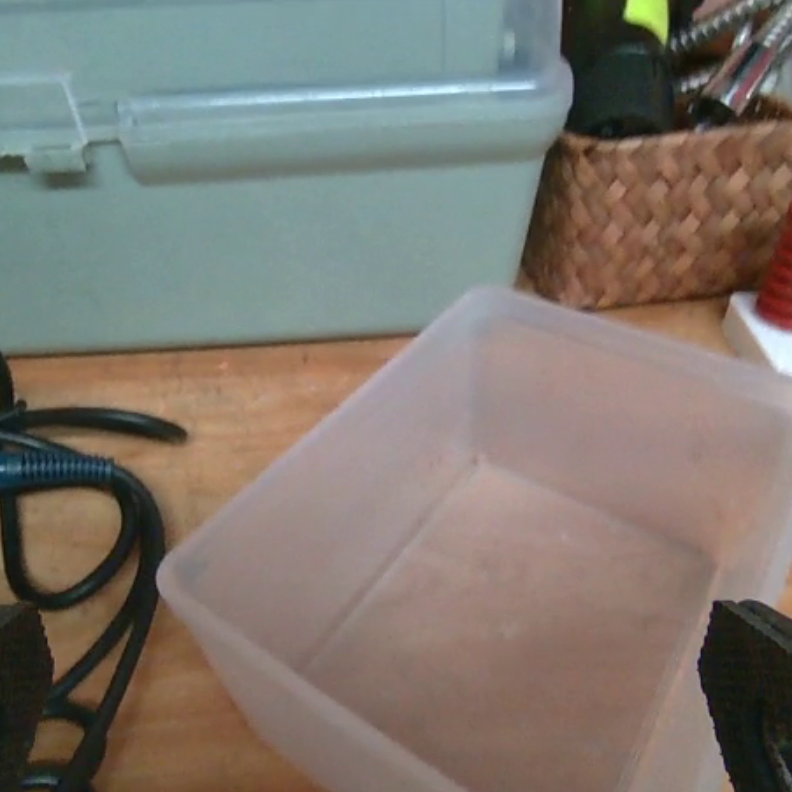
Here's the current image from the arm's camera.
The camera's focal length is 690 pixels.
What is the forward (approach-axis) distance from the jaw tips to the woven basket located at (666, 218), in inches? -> 9.5in
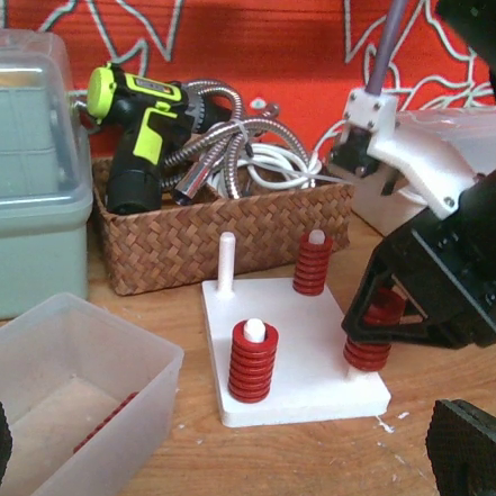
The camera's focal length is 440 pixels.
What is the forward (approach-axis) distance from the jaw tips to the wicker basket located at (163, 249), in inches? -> 11.8in
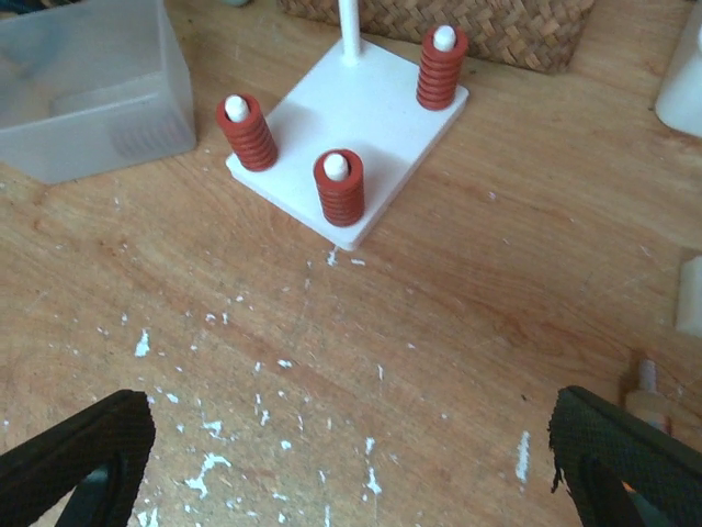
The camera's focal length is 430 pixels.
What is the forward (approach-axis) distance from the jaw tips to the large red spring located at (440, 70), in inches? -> 9.8in
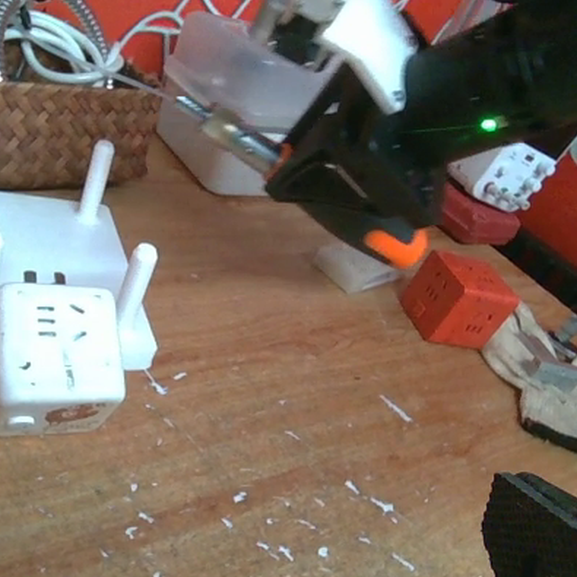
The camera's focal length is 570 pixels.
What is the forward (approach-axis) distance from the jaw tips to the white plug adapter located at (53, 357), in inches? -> 5.5in
